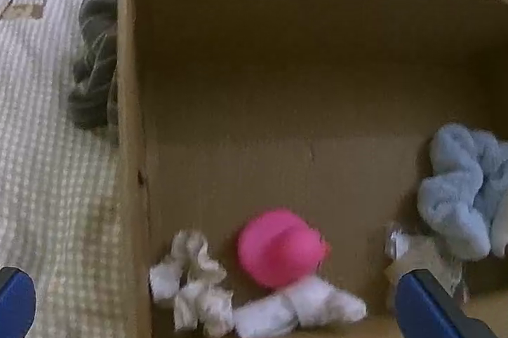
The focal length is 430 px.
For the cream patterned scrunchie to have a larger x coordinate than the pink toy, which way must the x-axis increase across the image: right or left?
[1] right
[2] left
2
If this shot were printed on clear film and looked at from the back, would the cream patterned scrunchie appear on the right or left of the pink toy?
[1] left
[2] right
2
